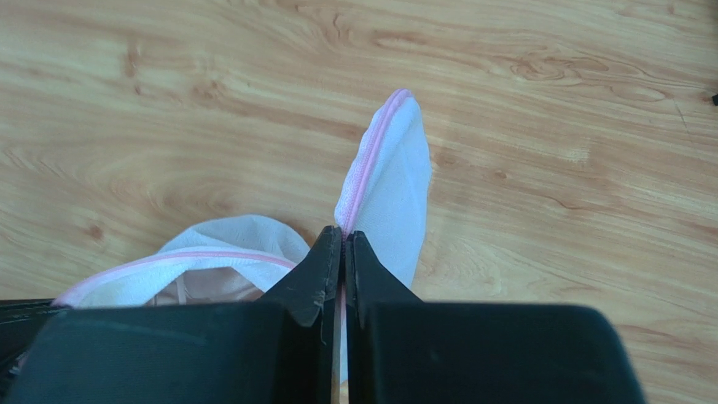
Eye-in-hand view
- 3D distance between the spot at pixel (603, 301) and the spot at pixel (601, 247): 0.04 meters
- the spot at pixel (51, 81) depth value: 0.38 meters
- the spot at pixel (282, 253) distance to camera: 0.31 meters
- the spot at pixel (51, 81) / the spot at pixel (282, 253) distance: 0.30 meters
